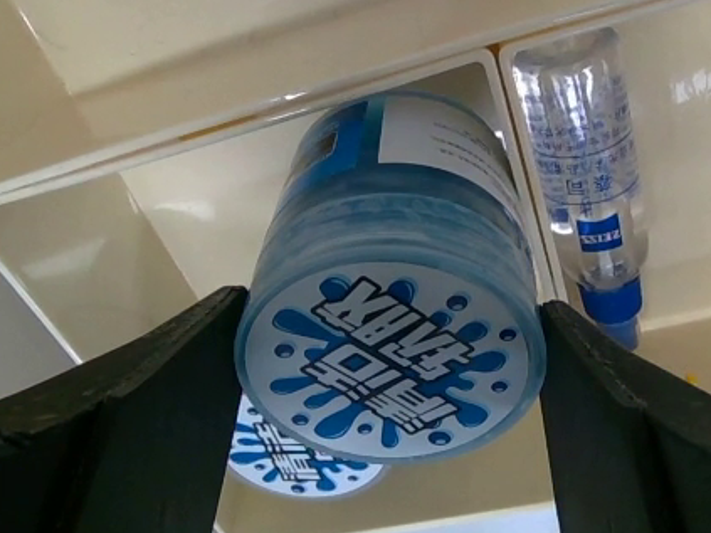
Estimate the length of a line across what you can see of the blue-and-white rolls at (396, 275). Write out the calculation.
Actual size ≈ 5.8 cm
Edge pixels: (249, 293), (533, 260)
Size in the image = √((533 − 249)² + (293 − 260)²) = 286 px
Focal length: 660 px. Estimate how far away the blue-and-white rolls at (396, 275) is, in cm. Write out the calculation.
Depth = focal length × actual size ÷ size in the image = 660 × 5.8 ÷ 286 = 13.4 cm
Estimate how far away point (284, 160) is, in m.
0.241
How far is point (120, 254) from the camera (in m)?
0.240
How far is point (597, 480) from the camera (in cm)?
9.6
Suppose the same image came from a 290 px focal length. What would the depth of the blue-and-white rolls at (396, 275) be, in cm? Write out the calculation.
Depth = focal length × actual size ÷ size in the image = 290 × 5.8 ÷ 286 = 5.9 cm
